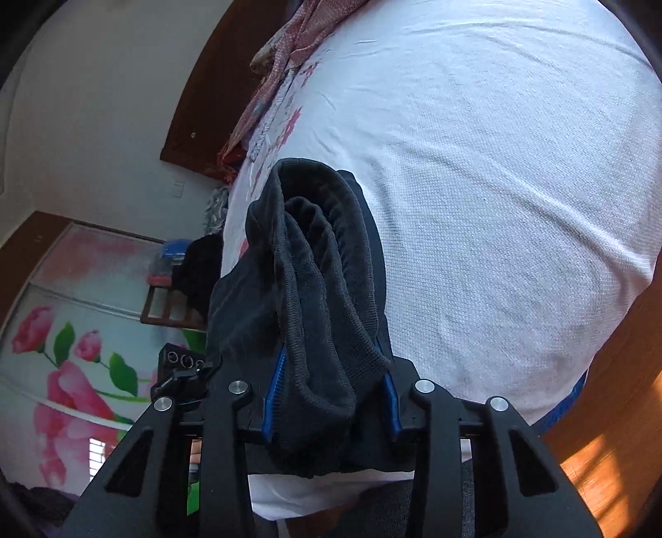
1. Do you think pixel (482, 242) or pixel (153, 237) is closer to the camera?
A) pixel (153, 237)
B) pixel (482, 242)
B
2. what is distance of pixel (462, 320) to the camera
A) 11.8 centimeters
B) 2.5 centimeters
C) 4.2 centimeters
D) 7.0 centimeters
A
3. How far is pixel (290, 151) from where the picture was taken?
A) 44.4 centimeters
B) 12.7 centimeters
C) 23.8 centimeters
A
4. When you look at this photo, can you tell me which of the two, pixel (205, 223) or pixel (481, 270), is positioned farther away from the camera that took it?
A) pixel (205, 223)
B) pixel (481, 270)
A
